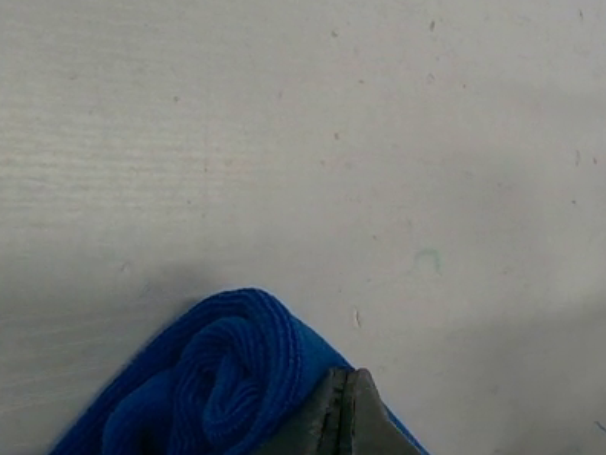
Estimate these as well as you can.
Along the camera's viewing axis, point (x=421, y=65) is 206 millimeters out.
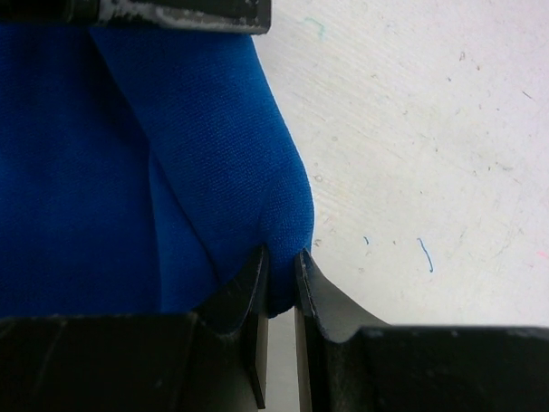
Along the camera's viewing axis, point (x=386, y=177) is 213 millimeters out.
